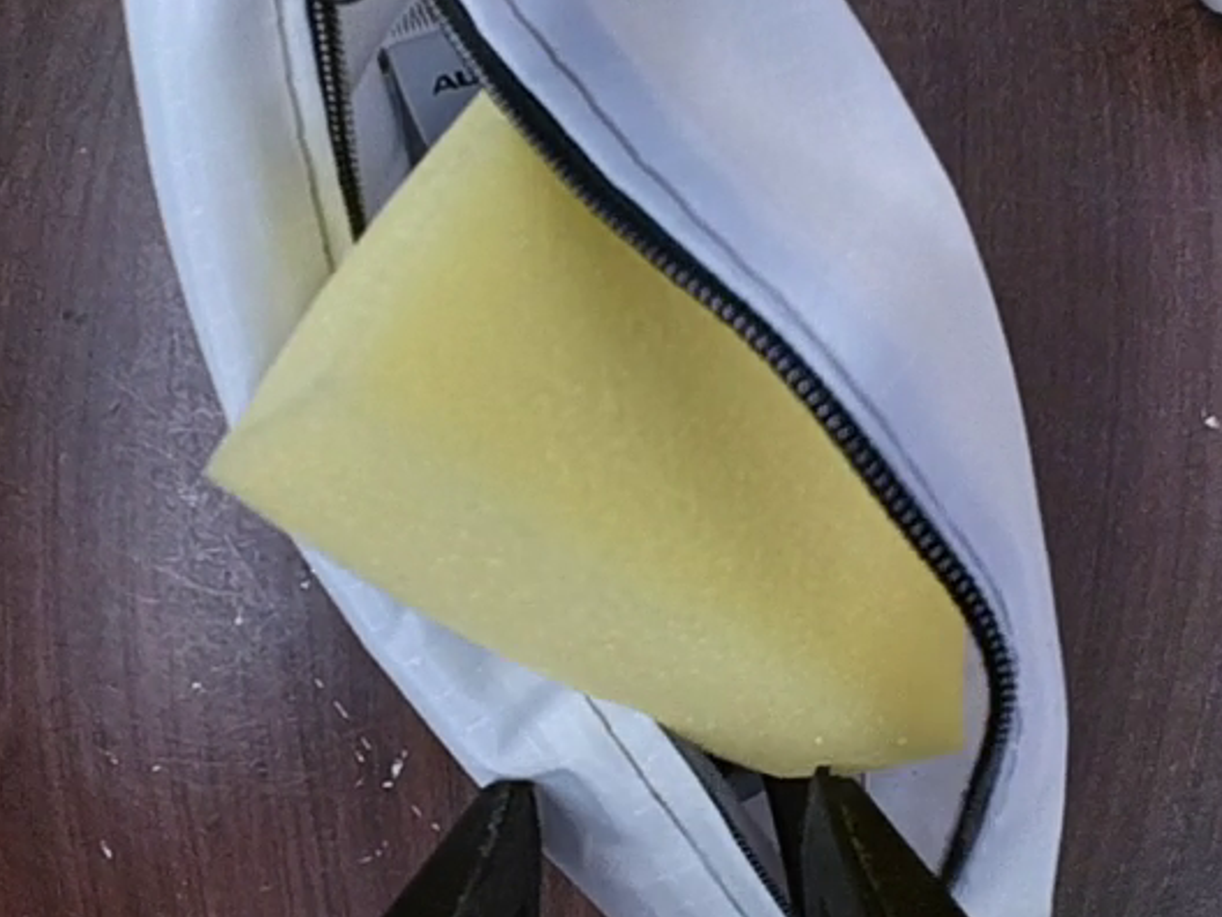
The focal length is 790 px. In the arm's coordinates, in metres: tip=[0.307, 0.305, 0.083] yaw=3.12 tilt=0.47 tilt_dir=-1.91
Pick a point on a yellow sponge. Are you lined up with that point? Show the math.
Yellow sponge: at (600, 517)
Where the gripper would land: (672, 818)
Gap right in the picture ≈ -0.009 m
Gap up in the picture ≈ 0.042 m
Picture right, in the arm's axes = (cos(yaw), sin(yaw)) = (cos(3.12), sin(3.12)) = (-1.000, 0.022)
Picture up, in the arm's axes = (-sin(yaw), cos(yaw)) = (-0.022, -1.000)
Move = gap right × picture right + gap up × picture up = -0.009 × (-1.000, 0.022) + 0.042 × (-0.022, -1.000) = (0.008, -0.042) m
New position = tip + move = (0.307, 0.305) + (0.008, -0.042) = (0.315, 0.263) m
Distance to move = √(0.008² + (-0.042)²) = 0.043 m
Lined up (within 0.02 m)? 0.043 ≥ 0.02, so no
